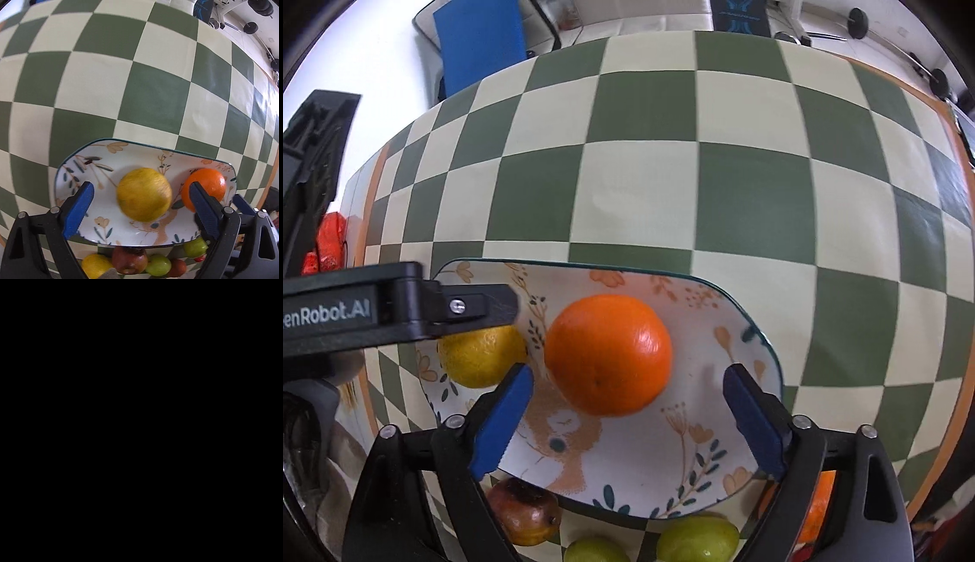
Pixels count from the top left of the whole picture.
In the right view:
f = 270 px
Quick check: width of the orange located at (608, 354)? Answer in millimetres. About 60mm.
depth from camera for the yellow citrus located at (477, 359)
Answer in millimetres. About 122mm.
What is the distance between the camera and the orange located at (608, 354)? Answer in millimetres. About 108mm.
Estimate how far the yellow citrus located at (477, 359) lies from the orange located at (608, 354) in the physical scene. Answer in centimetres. About 7.2cm.
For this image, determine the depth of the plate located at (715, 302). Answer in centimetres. About 12.2cm.
